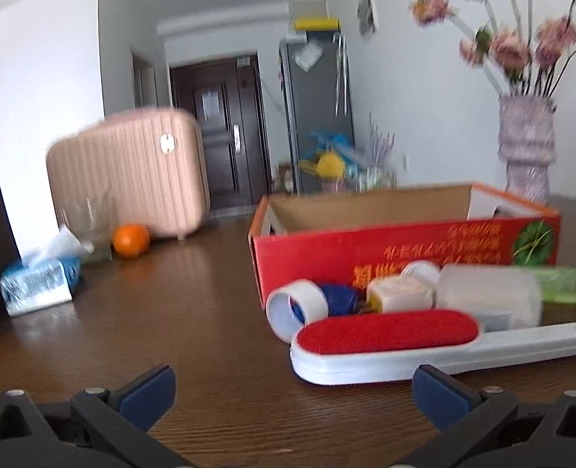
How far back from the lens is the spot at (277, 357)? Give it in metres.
0.266 metres
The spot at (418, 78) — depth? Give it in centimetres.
168.0 centimetres
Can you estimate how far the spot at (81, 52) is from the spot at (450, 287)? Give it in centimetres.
313.5 centimetres
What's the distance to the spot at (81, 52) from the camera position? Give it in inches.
93.4 inches
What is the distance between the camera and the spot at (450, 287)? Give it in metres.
0.264 metres
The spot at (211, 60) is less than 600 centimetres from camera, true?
Yes
